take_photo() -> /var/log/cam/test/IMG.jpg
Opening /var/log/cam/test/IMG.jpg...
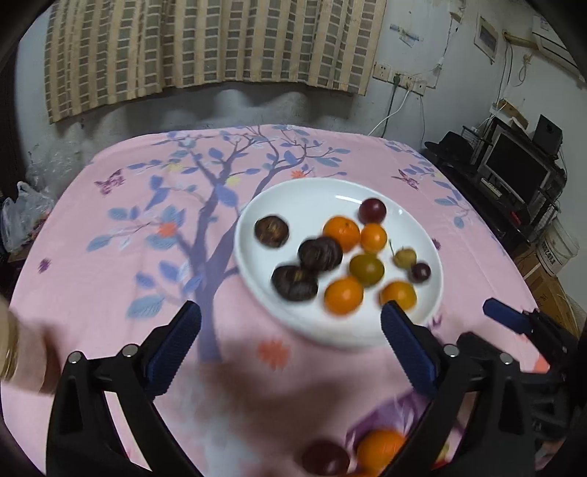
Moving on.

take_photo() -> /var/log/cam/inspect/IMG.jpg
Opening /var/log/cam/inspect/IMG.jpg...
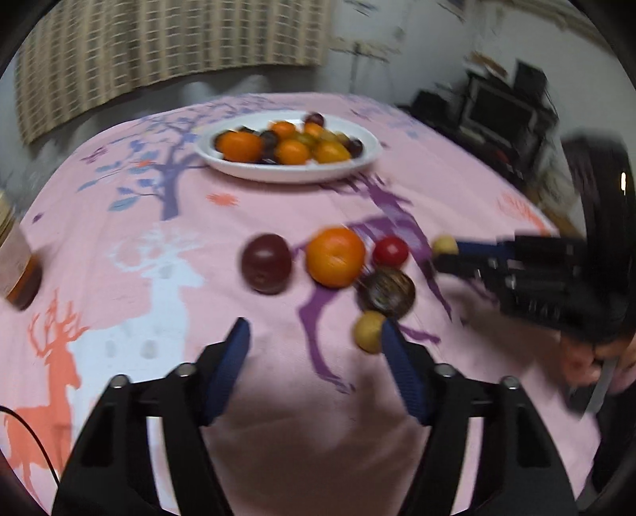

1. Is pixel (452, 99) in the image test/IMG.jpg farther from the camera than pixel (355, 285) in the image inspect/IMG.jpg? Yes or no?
yes
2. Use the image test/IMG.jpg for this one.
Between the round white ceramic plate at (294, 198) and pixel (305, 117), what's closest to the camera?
round white ceramic plate at (294, 198)
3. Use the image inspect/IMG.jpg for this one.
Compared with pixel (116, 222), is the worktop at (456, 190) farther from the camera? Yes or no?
yes
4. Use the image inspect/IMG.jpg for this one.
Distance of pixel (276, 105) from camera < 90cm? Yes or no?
yes
